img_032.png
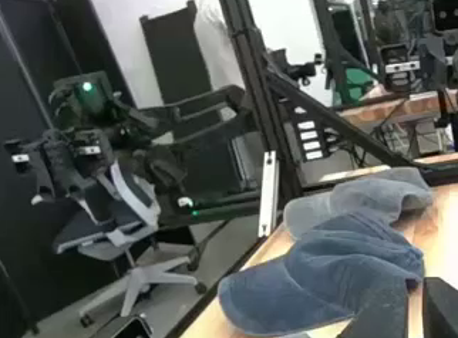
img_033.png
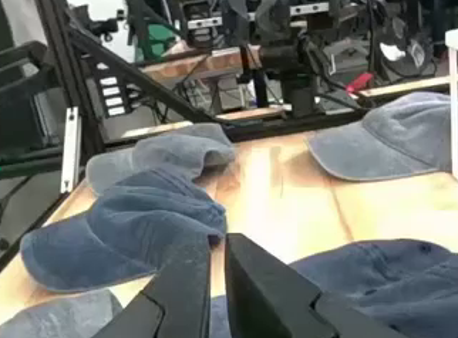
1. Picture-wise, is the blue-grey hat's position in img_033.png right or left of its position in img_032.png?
Left
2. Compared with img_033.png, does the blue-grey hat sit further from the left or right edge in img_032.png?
Left
